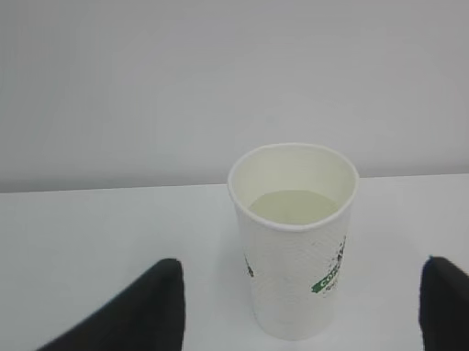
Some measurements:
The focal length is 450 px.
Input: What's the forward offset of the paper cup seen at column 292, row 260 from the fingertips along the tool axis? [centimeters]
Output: For the fingertips to be even with the paper cup seen at column 292, row 260, the arm must advance 11.5 centimeters.
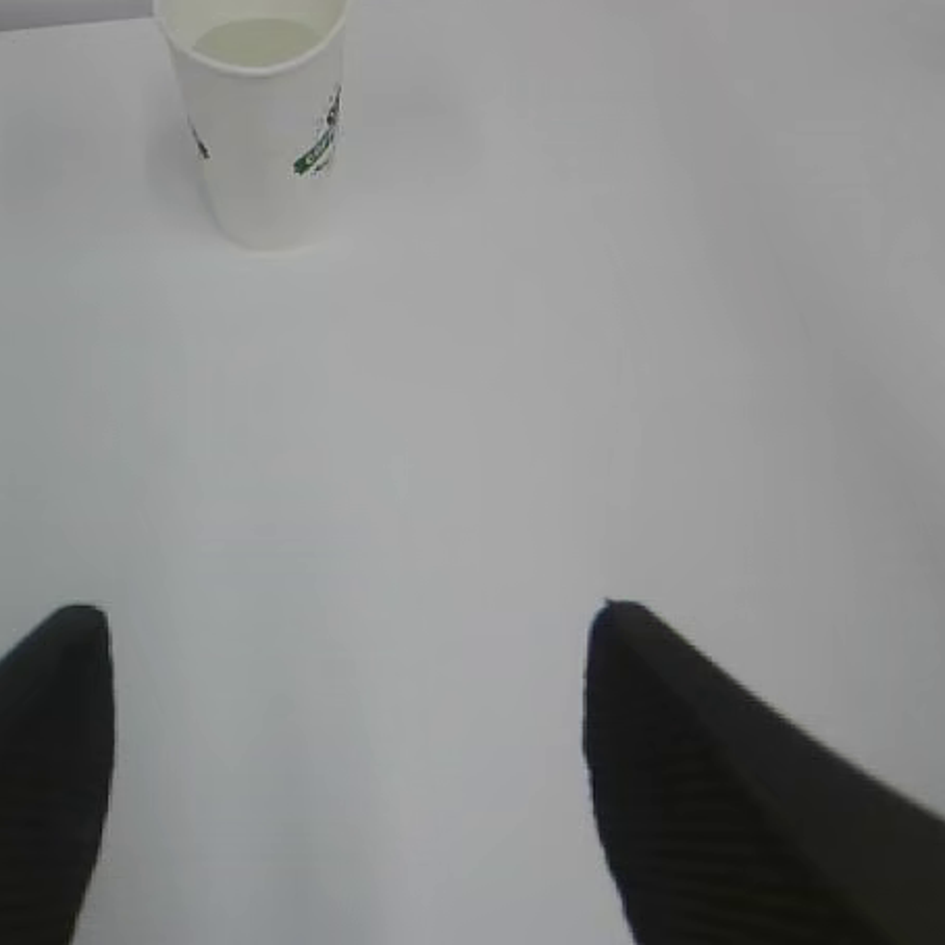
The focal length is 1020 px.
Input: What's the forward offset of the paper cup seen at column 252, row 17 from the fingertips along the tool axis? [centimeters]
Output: For the fingertips to be even with the paper cup seen at column 252, row 17, the arm must advance 38.2 centimeters.
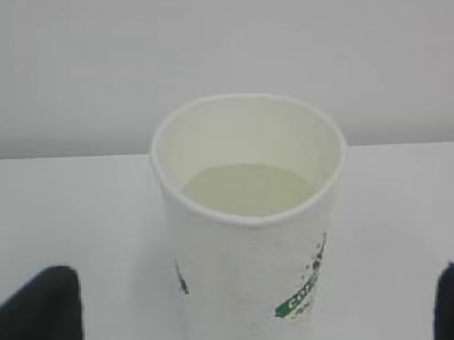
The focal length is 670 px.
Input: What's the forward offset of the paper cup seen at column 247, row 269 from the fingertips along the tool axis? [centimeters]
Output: For the fingertips to be even with the paper cup seen at column 247, row 269, the arm must advance 11.5 centimeters.
